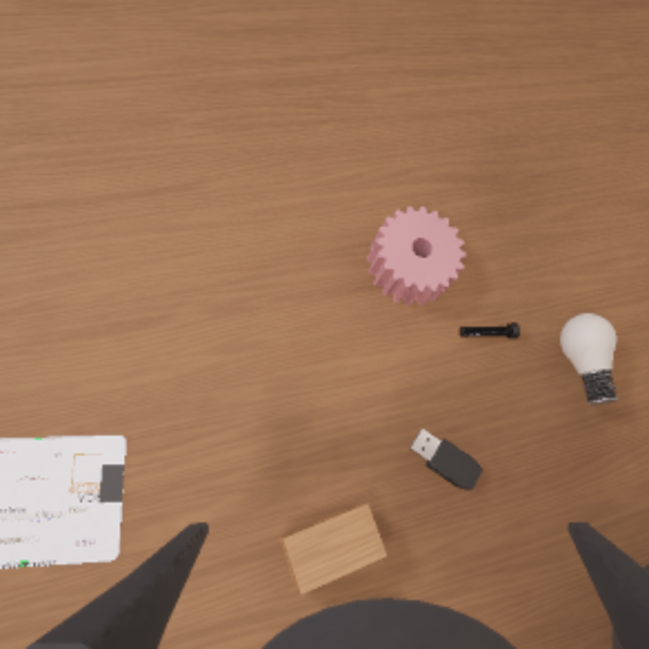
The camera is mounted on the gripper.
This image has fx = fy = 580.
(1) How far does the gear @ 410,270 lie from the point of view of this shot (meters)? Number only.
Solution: 0.299
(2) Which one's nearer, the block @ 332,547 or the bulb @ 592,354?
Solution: block
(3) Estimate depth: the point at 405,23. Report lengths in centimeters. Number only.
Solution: 38.2
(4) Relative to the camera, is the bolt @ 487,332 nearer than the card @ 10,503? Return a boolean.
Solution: false
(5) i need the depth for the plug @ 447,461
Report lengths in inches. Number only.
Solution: 11.3
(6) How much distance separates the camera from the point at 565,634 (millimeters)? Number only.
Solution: 274
